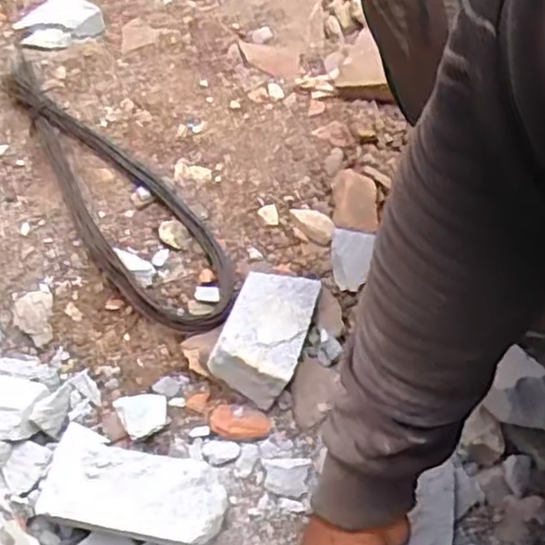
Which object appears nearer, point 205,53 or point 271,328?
point 271,328

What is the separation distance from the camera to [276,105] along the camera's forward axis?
885 millimetres

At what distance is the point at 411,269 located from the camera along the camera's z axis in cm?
39.8

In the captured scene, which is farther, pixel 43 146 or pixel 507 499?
pixel 43 146

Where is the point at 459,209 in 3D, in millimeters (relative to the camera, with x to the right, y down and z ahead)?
(98, -33, 376)

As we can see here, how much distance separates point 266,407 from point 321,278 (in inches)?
6.71

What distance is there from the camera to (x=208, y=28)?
95.8 cm

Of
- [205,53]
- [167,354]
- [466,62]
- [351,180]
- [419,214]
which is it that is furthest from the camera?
[205,53]

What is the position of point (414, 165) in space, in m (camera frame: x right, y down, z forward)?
(0.076, -0.057, 0.383)

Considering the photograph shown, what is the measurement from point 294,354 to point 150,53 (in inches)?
18.73

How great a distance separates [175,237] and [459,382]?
427mm

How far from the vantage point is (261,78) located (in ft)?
3.018

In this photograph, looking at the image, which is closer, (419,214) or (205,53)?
(419,214)

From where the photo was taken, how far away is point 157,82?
87.9cm

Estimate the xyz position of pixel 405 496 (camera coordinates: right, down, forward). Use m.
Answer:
(0.088, 0.149, 0.466)

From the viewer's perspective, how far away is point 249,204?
811 mm

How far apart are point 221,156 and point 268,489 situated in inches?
15.44

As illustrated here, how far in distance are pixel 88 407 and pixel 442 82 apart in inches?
21.19

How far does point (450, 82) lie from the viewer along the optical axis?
352 mm

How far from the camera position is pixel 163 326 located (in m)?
0.736

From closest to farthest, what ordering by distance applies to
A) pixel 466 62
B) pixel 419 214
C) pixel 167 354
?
pixel 466 62 → pixel 419 214 → pixel 167 354

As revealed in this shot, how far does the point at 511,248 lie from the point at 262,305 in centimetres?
33.9

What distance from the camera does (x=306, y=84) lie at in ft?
2.997
